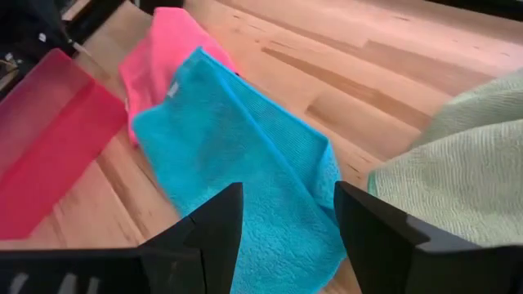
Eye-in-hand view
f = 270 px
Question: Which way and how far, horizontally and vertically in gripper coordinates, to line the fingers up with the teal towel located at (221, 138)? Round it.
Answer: Left 6 cm and down 4 cm.

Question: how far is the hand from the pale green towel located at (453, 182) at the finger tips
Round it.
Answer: 14 cm.

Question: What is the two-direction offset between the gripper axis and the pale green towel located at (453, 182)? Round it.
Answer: Right 12 cm and down 3 cm.

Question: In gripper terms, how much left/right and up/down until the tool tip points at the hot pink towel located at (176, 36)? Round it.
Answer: Left 14 cm and up 7 cm.

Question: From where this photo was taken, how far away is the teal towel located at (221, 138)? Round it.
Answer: 32 cm.

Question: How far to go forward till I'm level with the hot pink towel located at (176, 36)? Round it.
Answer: 32 cm.

